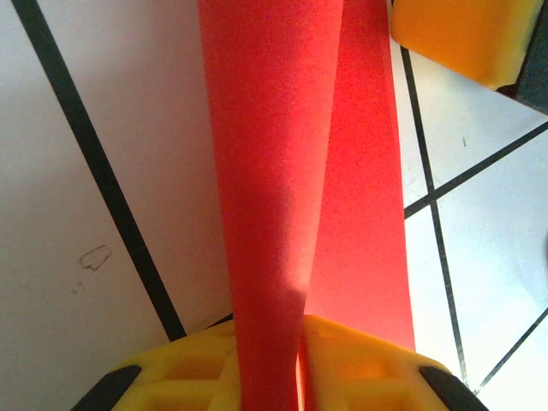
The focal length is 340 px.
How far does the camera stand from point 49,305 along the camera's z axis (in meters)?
0.068

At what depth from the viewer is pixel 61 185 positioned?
0.221 feet

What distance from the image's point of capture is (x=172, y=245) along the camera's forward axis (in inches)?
3.14

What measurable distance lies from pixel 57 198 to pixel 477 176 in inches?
5.82

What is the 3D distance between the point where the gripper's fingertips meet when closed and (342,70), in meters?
0.077

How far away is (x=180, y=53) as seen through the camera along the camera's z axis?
0.076 metres

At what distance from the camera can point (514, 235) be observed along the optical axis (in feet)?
0.522

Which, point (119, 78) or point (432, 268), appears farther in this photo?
point (432, 268)

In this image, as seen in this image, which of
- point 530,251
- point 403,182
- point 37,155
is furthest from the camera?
point 530,251

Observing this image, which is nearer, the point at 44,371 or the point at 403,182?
the point at 44,371

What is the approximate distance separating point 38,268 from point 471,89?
0.153 m

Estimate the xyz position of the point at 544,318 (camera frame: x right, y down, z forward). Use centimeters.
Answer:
(14.9, 6.1, 18.4)

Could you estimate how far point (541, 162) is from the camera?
0.545 ft

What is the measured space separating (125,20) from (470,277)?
0.154m

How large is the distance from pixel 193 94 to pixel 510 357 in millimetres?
194

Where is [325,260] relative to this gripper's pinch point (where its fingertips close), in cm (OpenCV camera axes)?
(1.5, -1.8, 0.8)

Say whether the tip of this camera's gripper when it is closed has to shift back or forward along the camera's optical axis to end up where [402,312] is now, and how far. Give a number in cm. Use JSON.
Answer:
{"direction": "forward", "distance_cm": 2.8}

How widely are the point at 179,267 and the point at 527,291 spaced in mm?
180

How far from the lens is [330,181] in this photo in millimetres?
100

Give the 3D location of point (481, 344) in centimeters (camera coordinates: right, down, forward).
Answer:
(9.6, 6.3, 15.4)

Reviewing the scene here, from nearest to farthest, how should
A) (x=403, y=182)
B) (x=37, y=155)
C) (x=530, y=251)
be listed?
1. (x=37, y=155)
2. (x=403, y=182)
3. (x=530, y=251)

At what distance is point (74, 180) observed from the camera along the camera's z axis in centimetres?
6.8

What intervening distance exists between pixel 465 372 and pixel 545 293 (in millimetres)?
75

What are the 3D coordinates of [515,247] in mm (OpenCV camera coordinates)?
(117, 19, 161)

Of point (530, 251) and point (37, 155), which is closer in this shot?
point (37, 155)

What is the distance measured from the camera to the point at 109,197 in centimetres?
7.2

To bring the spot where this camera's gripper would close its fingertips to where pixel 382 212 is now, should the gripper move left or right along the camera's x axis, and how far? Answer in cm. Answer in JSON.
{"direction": "right", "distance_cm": 3.5}
